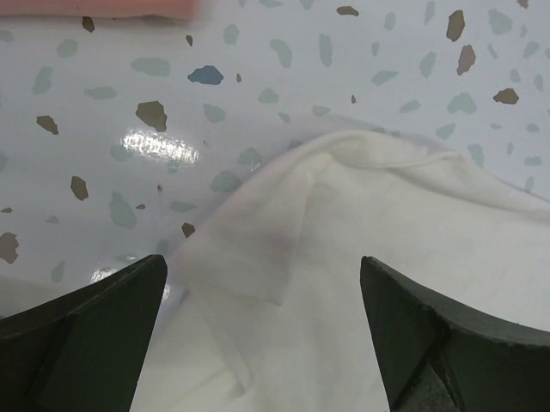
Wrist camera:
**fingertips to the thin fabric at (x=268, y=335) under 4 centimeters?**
no

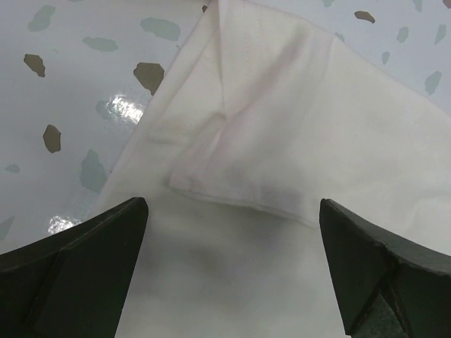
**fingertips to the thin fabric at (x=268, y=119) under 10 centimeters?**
yes

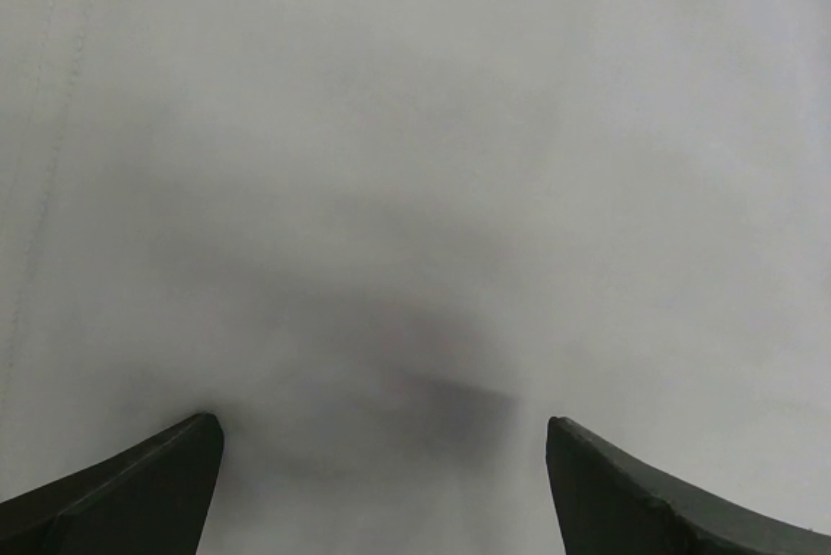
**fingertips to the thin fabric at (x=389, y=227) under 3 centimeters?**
no

